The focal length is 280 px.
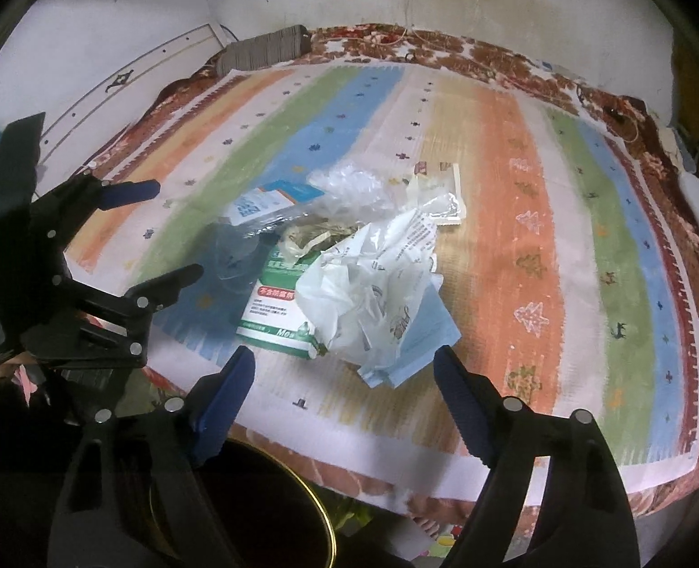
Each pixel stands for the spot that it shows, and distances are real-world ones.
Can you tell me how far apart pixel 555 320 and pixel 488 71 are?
80.6 centimetres

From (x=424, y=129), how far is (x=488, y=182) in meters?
0.16

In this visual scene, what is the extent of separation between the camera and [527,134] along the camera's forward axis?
41.0cm

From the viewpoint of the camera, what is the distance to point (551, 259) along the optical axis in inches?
10.70

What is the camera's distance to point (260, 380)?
229 millimetres

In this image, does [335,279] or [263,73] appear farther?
[263,73]

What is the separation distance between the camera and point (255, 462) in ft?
0.83

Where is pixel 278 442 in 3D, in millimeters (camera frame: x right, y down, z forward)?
(-62, 139, 208)

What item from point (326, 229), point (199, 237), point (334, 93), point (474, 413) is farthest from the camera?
point (334, 93)

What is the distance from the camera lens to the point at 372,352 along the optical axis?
0.645 feet

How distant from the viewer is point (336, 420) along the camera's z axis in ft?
0.68

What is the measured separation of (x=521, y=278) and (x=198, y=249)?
0.39m

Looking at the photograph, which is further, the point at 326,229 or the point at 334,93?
the point at 334,93

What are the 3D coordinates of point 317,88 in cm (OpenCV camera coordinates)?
(-7.6, -47.7, 55.0)

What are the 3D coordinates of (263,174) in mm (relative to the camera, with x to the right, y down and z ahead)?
(-131, -167, 383)

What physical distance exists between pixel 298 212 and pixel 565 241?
337 mm

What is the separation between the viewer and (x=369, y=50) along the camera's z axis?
68.8 cm

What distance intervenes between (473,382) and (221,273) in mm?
286

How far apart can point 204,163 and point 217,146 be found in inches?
2.24

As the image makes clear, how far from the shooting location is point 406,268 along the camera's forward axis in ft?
0.70

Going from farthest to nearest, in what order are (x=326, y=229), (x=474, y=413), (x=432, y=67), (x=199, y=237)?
(x=432, y=67)
(x=199, y=237)
(x=326, y=229)
(x=474, y=413)

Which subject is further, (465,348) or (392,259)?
(465,348)

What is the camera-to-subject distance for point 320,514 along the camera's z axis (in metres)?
0.21
